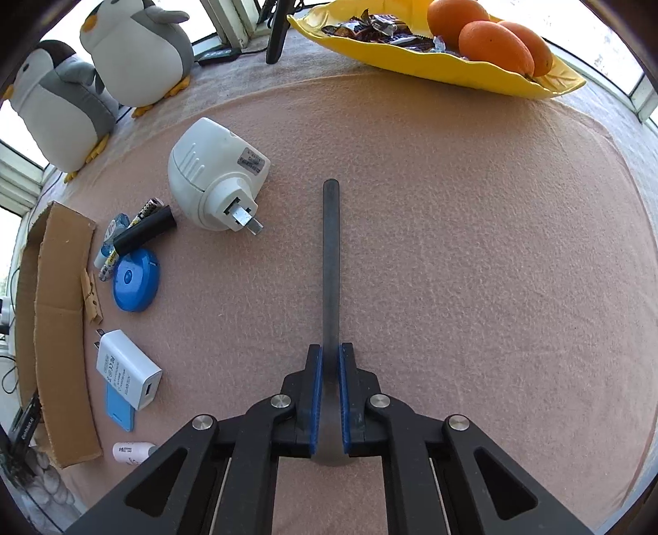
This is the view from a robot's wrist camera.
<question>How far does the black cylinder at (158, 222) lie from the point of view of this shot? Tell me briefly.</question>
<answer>0.143 m.</answer>
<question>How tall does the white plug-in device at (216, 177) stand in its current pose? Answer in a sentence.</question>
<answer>I'd say 0.054 m.</answer>
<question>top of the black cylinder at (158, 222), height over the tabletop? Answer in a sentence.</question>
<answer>It reaches 0.028 m.</answer>
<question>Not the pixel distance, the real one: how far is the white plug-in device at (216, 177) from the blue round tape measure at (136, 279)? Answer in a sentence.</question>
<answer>I get 0.100 m.</answer>
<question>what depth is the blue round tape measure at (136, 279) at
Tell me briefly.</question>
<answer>About 0.140 m.</answer>
